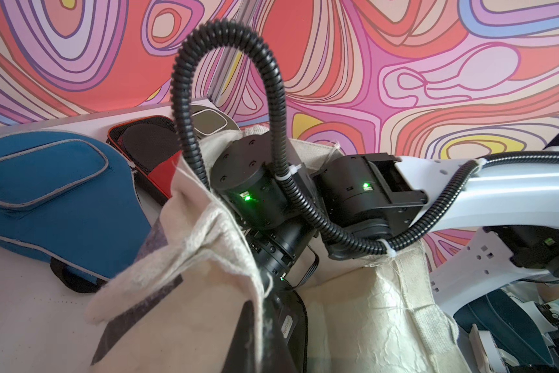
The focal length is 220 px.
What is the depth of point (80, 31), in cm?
39.0
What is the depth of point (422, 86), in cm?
53.9
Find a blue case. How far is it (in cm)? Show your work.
Location: (38, 190)
Edge pixels: (19, 253), (86, 136)
Apparent size = √((86 − 19)² + (253 − 136)²) = 135 px
True size ≈ 19.8 cm
Depth = focal length × true size / apparent size = 220 × 19.8 / 135 = 32.3 cm
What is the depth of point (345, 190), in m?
0.189
